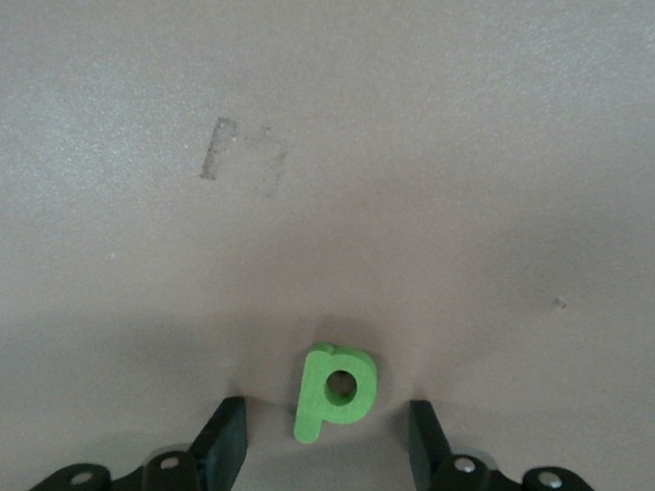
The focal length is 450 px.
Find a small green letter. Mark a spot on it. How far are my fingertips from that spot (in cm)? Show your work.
Where the fingertips would meet: pixel (327, 436), depth: about 16.4 cm
Small green letter: pixel (320, 405), depth: about 13.8 cm
Forward = object depth - fingertip depth = 13.8 - 16.4 = -2.6 cm
Right of the fingertips: about -0.1 cm
Down from the fingertips: about -1.9 cm
Distance = sqrt(forward^2 + right^2 + down^2) = sqrt((-2.6)^2 + (-0.1)^2 + (-1.9)^2) = 3.2 cm
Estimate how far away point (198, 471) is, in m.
0.115
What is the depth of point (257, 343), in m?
0.146
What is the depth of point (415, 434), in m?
0.138
